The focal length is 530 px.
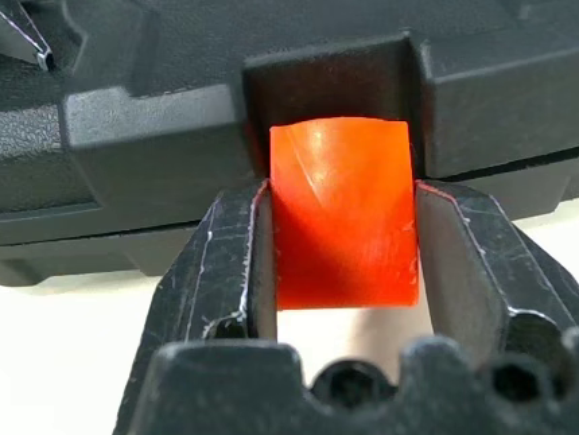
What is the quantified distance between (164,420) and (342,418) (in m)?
0.02

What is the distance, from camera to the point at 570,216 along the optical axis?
146 mm

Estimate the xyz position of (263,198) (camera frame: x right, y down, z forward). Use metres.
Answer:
(-0.005, -0.004, 0.097)

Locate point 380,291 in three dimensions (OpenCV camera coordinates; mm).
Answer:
(18, 14, 105)

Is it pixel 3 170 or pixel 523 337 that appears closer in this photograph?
pixel 523 337

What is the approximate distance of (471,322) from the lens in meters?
0.07

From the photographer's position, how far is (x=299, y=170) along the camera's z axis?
0.364 feet

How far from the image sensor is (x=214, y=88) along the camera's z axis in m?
0.10

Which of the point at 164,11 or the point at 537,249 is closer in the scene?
the point at 537,249

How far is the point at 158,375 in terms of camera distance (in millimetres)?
59

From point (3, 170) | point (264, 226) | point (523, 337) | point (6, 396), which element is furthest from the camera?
point (6, 396)

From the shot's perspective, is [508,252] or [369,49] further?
[369,49]

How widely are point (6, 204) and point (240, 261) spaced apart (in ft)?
0.26

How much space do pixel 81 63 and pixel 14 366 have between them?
0.09m

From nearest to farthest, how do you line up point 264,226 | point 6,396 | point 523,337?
point 523,337
point 264,226
point 6,396

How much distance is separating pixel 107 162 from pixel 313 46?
0.05 meters

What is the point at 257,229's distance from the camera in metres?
0.09

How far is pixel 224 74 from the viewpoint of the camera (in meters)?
0.11

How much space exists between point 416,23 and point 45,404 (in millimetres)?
137

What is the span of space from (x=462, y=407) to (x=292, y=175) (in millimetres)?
66

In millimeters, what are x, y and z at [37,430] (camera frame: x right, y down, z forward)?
(-67, 56, 144)

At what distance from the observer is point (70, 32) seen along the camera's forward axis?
0.13 metres

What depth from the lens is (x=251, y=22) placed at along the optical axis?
0.389 feet
